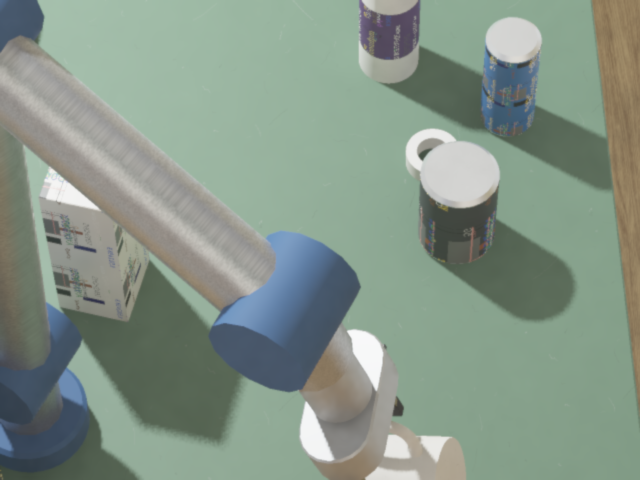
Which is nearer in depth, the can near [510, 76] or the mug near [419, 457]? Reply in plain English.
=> The mug is the nearer one.
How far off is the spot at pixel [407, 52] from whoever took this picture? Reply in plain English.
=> Close to 2.6 metres.
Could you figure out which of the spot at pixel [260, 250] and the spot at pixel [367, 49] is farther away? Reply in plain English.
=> The spot at pixel [367, 49] is further away.
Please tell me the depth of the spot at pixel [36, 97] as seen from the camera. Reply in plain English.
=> Depth: 1.8 metres.
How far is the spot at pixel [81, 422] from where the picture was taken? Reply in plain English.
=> Close to 2.4 metres.
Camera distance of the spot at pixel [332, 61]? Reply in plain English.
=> 2.6 metres or so.
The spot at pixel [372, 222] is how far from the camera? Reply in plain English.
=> Looks like 2.5 metres.
